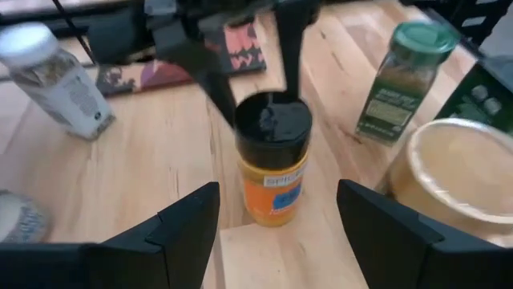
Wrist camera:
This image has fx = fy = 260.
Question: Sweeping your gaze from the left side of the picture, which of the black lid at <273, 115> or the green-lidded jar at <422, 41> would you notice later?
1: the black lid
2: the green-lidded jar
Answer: 2

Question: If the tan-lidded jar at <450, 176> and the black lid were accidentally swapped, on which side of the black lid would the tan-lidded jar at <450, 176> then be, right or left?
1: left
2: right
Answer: 1

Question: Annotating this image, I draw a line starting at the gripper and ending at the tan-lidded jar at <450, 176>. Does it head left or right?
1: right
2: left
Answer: 1

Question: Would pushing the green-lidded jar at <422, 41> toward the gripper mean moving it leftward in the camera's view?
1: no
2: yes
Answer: 2

